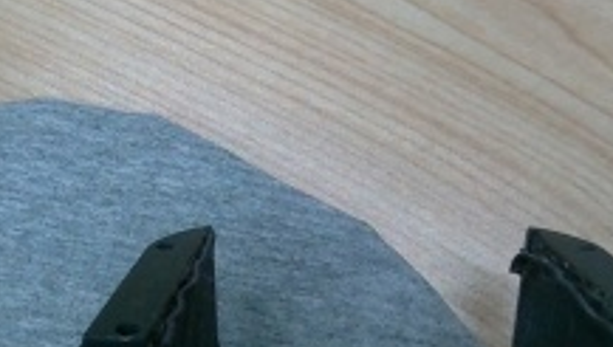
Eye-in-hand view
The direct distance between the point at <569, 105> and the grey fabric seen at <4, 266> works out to twelve centimetres.
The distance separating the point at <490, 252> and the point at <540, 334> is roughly three centimetres.
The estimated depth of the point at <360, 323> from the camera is eleven centimetres.
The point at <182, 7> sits fourteen centimetres from the camera.
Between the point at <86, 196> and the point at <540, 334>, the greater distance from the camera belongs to the point at <86, 196>.
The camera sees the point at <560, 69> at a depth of thirteen centimetres.
